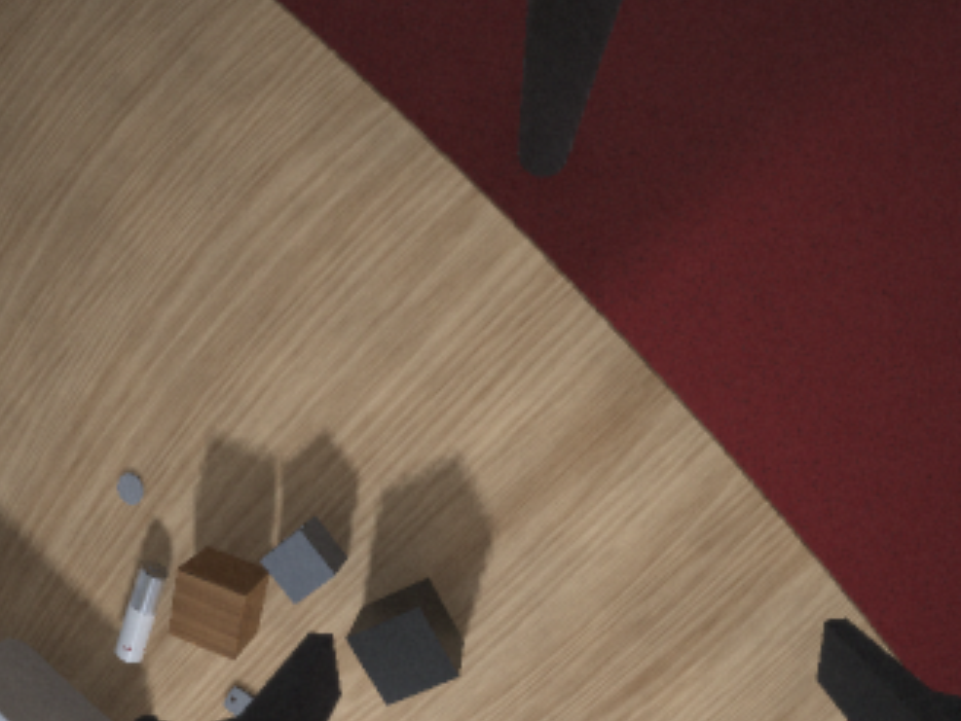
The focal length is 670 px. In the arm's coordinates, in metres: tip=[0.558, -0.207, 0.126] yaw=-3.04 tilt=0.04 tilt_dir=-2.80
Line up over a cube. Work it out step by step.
Cube: at (217, 602)
Spot straight below the gripper: (538, 474)
Gap right in the image ≈ -0.169 m
Gap up in the image ≈ -0.056 m
Image right, in the arm's axes = (cos(yaw), sin(yaw)) = (cos(-3.04), sin(-3.04)) = (-0.995, -0.101)
Image up, in the arm's axes = (-sin(yaw), cos(yaw)) = (0.101, -0.995)
Move = gap right × image right + gap up × image up = -0.169 × (-0.995, -0.101) + (-0.056) × (0.101, -0.995) = (0.162, 0.073) m
Target = tip + move = (0.558, -0.207) + (0.162, 0.073) = (0.720, -0.134) m
Length of the move = √(0.162² + 0.073²) = 0.178 m
Lined up before moving (within 0.02 m)? 0.178 ≥ 0.02, so no
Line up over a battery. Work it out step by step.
Battery: at (141, 611)
Spot straight below the gripper: (538, 474)
Gap right in the image ≈ -0.233 m
Gap up in the image ≈ -0.074 m
Image right, in the arm's axes = (cos(yaw), sin(yaw)) = (cos(-3.04), sin(-3.04)) = (-0.995, -0.101)
Image up, in the arm's axes = (-sin(yaw), cos(yaw)) = (0.101, -0.995)
Move = gap right × image right + gap up × image up = -0.233 × (-0.995, -0.101) + (-0.074) × (0.101, -0.995) = (0.224, 0.097) m
Target = tip + move = (0.558, -0.207) + (0.224, 0.097) = (0.782, -0.110) m
Length of the move = √(0.224² + 0.097²) = 0.244 m
Lined up before moving (within 0.02 m)? 0.244 ≥ 0.02, so no
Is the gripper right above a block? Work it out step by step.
Block: at (407, 643)
Spot straight below the gripper: (538, 474)
Gap right in the image ≈ -0.068 m
Gap up in the image ≈ -0.075 m
Image right, in the arm's axes = (cos(yaw), sin(yaw)) = (cos(-3.04), sin(-3.04)) = (-0.995, -0.101)
Image up, in the arm's axes = (-sin(yaw), cos(yaw)) = (0.101, -0.995)
Move = gap right × image right + gap up × image up = -0.068 × (-0.995, -0.101) + (-0.075) × (0.101, -0.995) = (0.060, 0.081) m
Target = tip + move = (0.558, -0.207) + (0.060, 0.081) = (0.618, -0.126) m
Length of the move = √(0.060² + 0.081²) = 0.101 m
Lined up (within 0.02 m)? 0.101 ≥ 0.02, so no
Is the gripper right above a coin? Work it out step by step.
Coin: at (129, 488)
Spot straight below the gripper: (538, 474)
Gap right in the image ≈ -0.238 m
Gap up in the image ≈ -0.004 m
Image right, in the arm's axes = (cos(yaw), sin(yaw)) = (cos(-3.04), sin(-3.04)) = (-0.995, -0.101)
Image up, in the arm's axes = (-sin(yaw), cos(yaw)) = (0.101, -0.995)
Move = gap right × image right + gap up × image up = -0.238 × (-0.995, -0.101) + (-0.004) × (0.101, -0.995) = (0.236, 0.028) m
Target = tip + move = (0.558, -0.207) + (0.236, 0.028) = (0.794, -0.179) m
Length of the move = √(0.236² + 0.028²) = 0.238 m
Lined up (within 0.02 m)? 0.238 ≥ 0.02, so no
